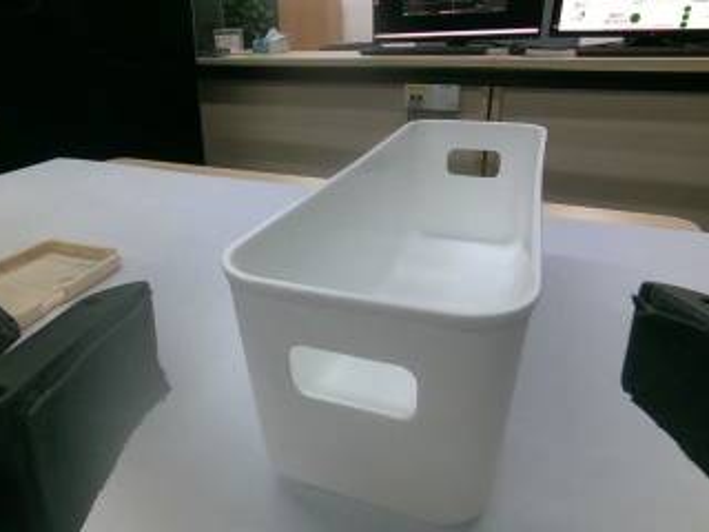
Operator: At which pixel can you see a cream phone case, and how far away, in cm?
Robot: (9, 293), 33.0 cm
